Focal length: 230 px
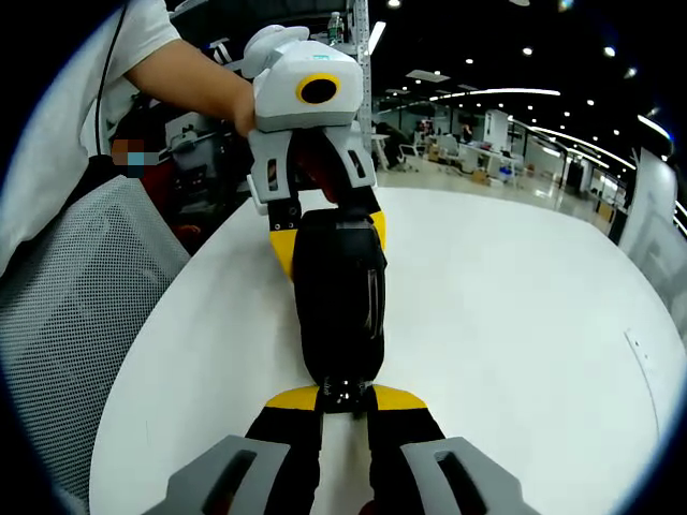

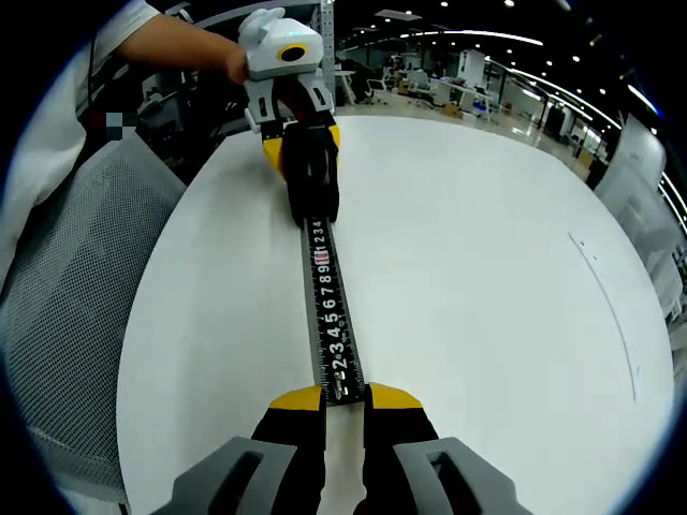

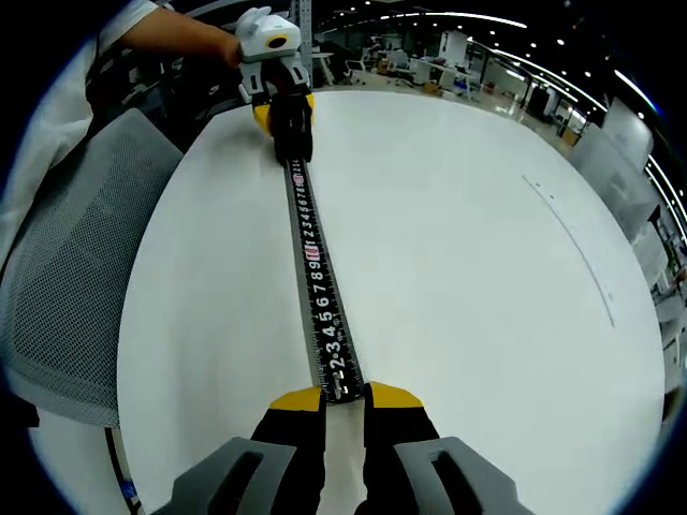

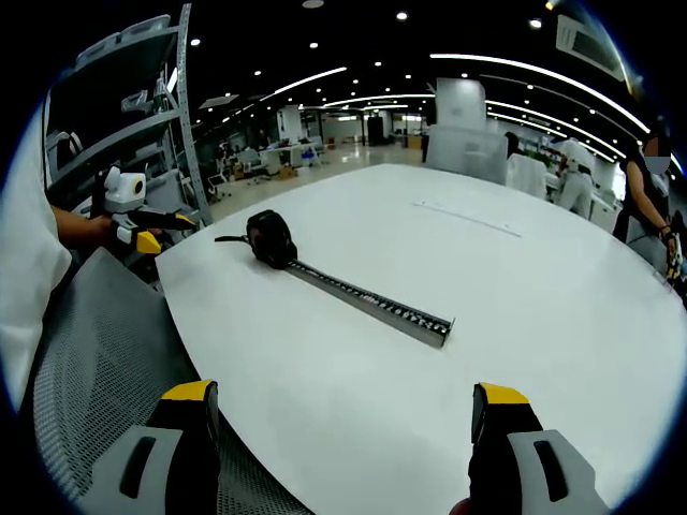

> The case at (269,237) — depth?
339 mm.
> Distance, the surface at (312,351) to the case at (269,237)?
202 mm.
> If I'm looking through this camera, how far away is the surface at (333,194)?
654 mm.
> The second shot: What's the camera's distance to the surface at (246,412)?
111 mm.
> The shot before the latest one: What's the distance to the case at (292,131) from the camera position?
225 mm.
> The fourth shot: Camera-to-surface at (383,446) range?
135 mm.
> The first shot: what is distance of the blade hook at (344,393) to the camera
113 mm.
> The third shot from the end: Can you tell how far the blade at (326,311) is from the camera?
146 mm.
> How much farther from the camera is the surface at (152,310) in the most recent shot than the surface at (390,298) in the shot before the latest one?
122 mm.
